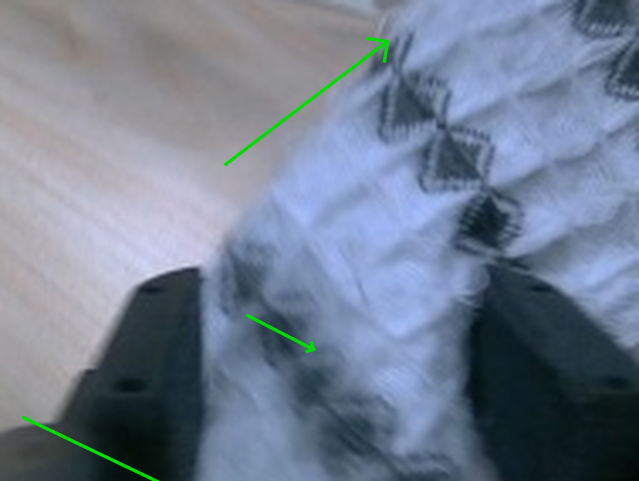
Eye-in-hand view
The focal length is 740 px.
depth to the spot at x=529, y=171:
99 millimeters
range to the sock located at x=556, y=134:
101 millimeters
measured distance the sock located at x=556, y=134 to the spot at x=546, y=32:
14 millimeters
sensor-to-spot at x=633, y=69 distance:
103 millimeters
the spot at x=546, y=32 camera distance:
104 millimeters
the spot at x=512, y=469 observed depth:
83 millimeters
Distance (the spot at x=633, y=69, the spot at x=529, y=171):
20 millimeters
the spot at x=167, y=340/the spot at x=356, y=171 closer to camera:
the spot at x=167, y=340
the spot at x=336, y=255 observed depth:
97 millimeters
